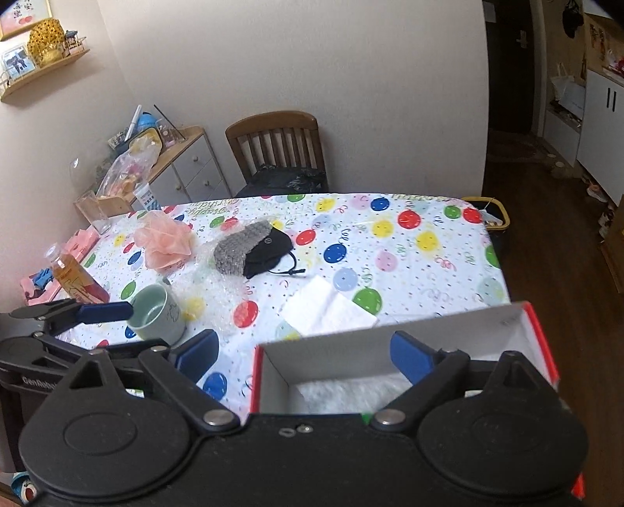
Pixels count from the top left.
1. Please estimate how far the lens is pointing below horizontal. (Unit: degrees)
43
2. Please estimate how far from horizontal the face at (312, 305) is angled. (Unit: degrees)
2
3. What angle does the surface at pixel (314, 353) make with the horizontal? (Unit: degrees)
85
